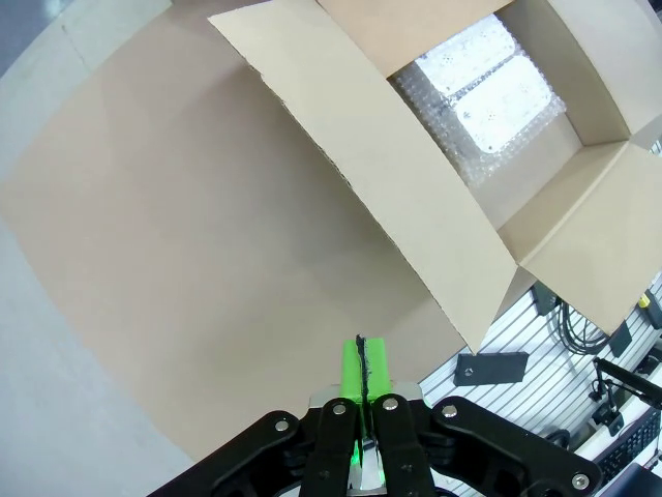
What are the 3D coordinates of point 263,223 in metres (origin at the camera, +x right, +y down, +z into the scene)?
(-0.076, -0.035, 0.427)

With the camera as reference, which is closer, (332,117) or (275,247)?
(332,117)

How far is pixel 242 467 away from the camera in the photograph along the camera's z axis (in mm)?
86

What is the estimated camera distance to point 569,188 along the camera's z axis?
1.295 feet

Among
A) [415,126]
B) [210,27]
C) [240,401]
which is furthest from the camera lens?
[240,401]

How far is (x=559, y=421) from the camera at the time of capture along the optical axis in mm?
678

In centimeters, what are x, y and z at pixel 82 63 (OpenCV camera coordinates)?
(-33.1, -25.4, 37.8)

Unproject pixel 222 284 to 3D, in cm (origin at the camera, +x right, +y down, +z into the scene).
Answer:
(-12.6, 3.6, 43.2)

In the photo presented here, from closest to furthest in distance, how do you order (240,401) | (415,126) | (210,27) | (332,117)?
(332,117) < (415,126) < (210,27) < (240,401)

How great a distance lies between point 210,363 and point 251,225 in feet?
0.60

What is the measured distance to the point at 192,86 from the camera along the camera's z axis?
39.9 cm

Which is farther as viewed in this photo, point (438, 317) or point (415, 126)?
point (438, 317)

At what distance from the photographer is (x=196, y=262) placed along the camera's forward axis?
0.43 metres

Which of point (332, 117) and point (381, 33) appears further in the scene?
point (381, 33)

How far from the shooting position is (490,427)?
0.09 m

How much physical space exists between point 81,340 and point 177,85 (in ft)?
1.17

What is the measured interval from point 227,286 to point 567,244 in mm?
386

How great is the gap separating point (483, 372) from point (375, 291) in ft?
1.09

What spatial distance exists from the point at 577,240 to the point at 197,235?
0.43 meters

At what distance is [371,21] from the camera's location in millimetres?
308

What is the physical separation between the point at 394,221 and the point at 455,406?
0.16 metres

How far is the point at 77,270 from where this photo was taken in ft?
1.36

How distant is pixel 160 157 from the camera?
40.7 cm
